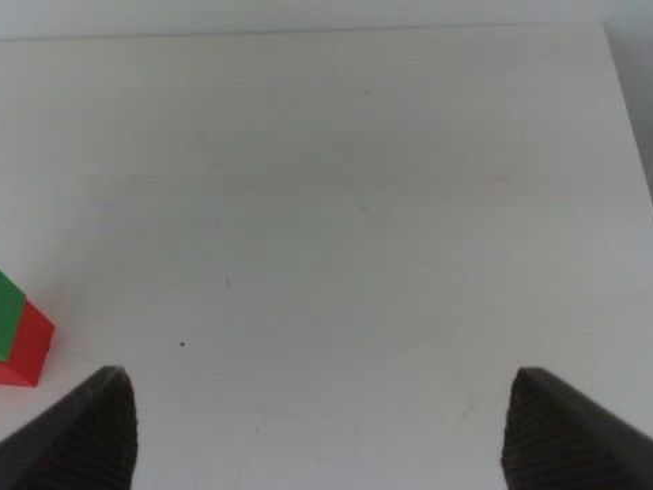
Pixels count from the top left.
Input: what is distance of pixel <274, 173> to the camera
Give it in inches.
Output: 21.5 inches
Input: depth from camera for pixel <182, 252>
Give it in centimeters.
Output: 50.7 centimeters
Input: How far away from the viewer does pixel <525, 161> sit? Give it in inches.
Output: 21.2 inches
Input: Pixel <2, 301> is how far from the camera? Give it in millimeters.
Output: 398 millimeters
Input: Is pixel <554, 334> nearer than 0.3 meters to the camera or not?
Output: no
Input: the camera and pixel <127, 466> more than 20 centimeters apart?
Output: no
